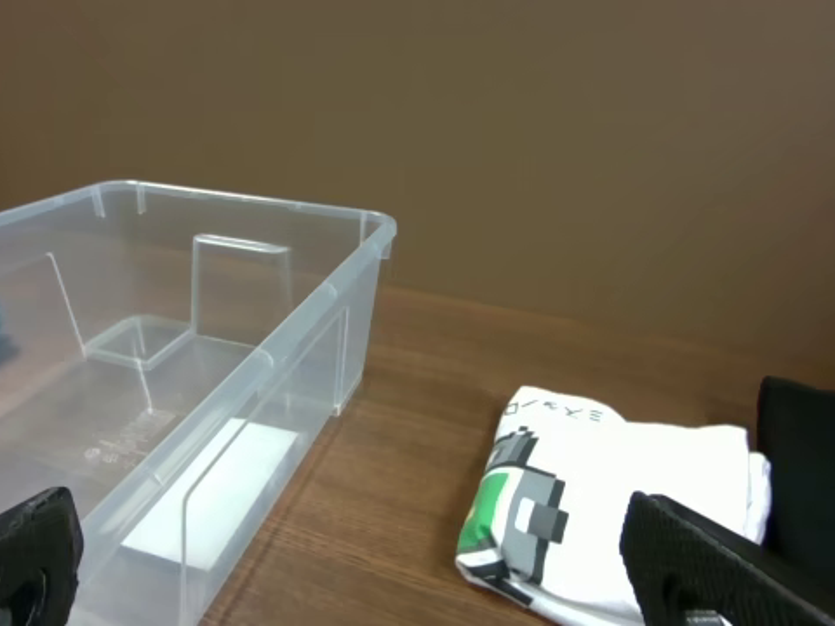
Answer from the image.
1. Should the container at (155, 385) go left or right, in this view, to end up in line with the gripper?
right
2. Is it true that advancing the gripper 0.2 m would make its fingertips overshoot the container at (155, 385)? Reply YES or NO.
NO
